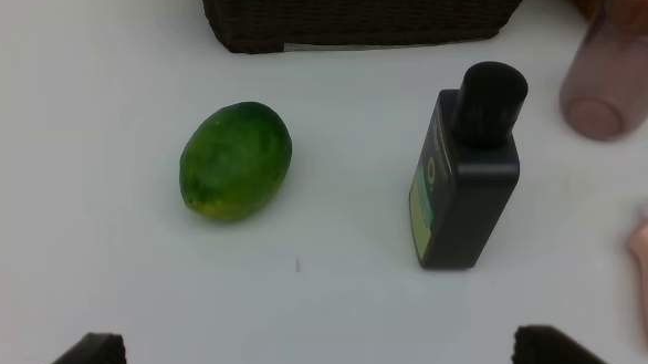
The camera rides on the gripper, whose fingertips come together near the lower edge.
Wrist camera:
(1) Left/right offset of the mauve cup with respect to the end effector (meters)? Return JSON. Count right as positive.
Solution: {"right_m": 0.209}
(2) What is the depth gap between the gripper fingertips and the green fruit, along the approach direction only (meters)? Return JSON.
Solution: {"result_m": 0.266}
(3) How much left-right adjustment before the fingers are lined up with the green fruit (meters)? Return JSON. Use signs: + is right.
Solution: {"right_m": -0.039}
